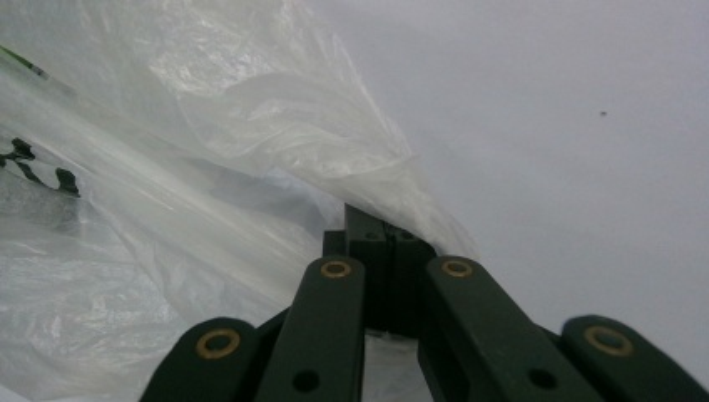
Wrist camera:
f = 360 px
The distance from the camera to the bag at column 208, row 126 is 11 cm.
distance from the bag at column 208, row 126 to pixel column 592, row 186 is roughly 11 cm
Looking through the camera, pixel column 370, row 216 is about 9 cm away.
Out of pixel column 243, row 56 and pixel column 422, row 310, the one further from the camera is pixel column 243, row 56.
